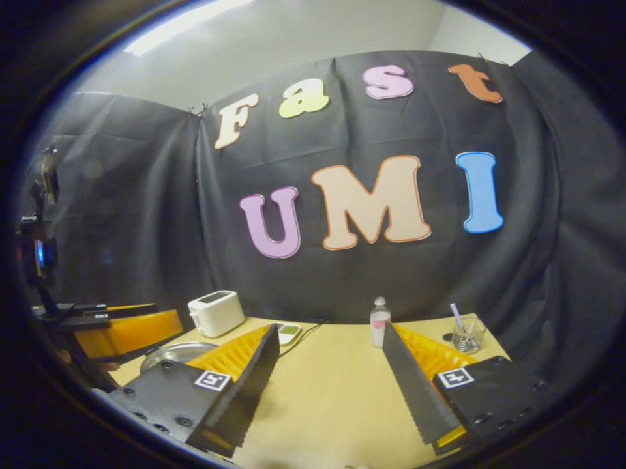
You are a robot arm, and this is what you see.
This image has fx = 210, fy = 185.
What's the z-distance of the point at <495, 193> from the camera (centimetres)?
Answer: 49.7 centimetres
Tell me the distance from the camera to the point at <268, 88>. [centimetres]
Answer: 75.0 centimetres
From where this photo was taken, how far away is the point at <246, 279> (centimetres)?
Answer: 90.2 centimetres
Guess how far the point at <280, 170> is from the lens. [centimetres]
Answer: 77.3 centimetres
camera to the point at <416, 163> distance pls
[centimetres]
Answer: 58.8 centimetres
